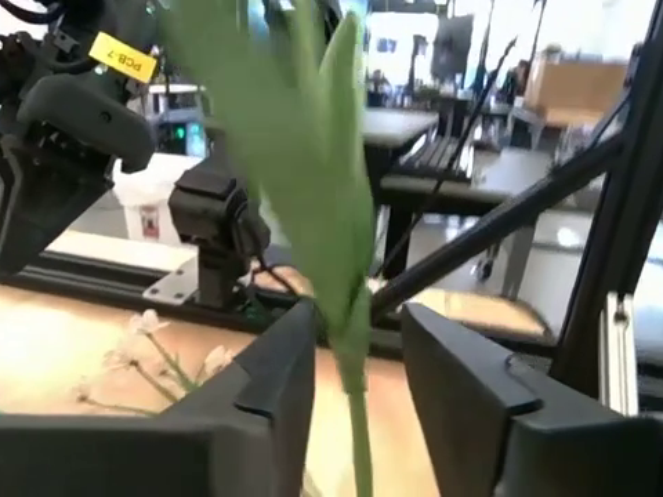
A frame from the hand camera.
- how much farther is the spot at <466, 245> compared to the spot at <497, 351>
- 12.1 in.
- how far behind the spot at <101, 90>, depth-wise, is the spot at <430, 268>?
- 4.7 in.
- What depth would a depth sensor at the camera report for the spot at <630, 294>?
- 15.2 in.
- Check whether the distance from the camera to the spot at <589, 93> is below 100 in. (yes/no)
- Yes.
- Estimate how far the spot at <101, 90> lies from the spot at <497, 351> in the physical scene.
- 11.6 in.
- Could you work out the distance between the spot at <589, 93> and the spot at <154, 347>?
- 78.3 in.
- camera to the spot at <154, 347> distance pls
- 18.2 in.
